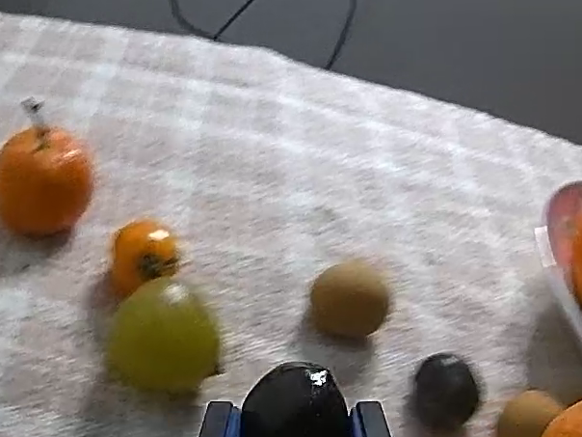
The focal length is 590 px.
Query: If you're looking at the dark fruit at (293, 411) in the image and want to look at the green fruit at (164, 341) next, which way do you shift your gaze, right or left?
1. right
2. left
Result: 2
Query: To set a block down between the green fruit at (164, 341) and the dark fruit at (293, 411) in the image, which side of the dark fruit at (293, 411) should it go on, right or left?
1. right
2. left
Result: 2
